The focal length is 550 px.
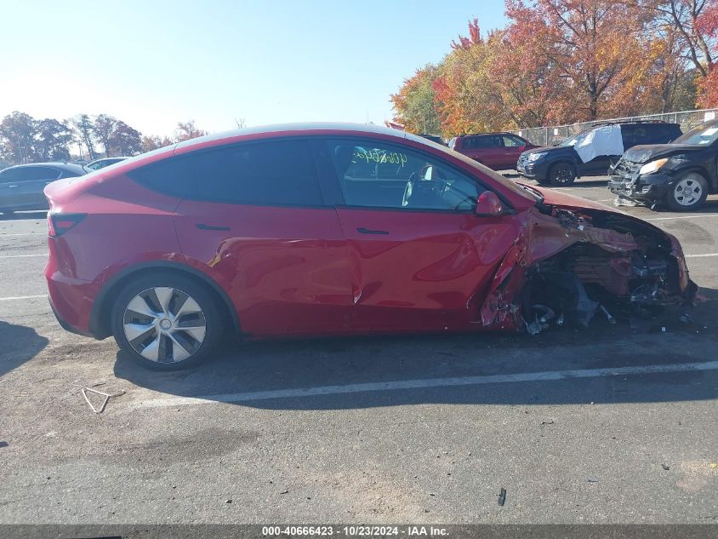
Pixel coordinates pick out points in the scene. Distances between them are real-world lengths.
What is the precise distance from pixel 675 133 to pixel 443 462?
1657cm

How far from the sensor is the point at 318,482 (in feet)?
9.12

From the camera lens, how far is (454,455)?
2.95 meters

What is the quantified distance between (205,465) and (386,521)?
1.08m

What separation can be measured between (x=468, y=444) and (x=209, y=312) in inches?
82.2

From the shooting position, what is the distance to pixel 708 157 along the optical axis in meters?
10.2

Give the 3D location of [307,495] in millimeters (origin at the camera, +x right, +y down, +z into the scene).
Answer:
(-252, 1110, 2674)

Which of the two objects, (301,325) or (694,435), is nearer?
(694,435)

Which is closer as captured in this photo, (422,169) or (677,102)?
(422,169)

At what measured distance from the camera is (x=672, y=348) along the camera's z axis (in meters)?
4.19

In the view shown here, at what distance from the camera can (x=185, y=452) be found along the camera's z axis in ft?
10.1

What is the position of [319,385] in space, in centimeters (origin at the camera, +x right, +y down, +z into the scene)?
(-28, 81, 384)

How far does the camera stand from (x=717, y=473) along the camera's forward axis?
271 cm

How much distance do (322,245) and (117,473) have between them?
1940mm

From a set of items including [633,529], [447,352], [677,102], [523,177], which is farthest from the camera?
[677,102]

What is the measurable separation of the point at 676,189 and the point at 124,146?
62857 mm

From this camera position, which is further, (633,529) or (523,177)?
(523,177)

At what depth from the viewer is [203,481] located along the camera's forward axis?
9.26 ft

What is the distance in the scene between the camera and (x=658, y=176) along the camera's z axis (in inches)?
402

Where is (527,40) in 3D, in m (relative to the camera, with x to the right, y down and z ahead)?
(8.76, -11.93, 28.43)

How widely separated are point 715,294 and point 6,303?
758 centimetres

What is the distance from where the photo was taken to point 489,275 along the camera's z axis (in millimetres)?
4144

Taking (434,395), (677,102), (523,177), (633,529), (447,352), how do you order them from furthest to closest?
(677,102), (523,177), (447,352), (434,395), (633,529)
